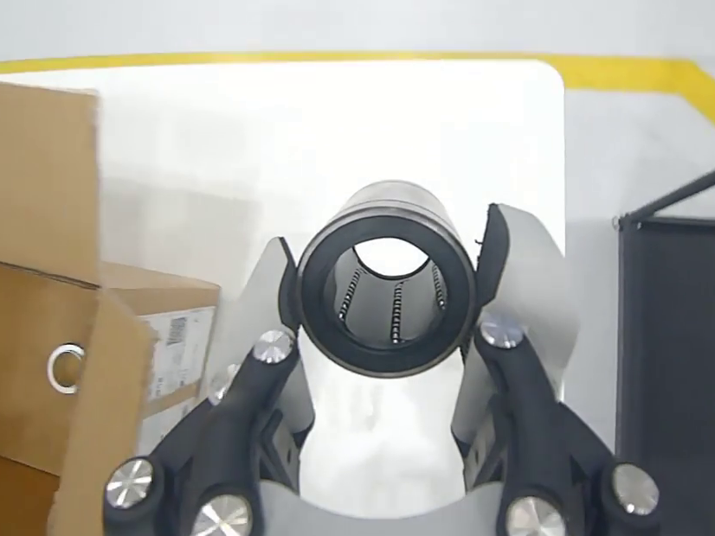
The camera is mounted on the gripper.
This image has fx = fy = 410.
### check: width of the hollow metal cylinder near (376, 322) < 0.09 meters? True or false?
true

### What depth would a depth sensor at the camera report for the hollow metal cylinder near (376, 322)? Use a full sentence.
The distance between the lens and the hollow metal cylinder near (376, 322) is 0.127 meters.

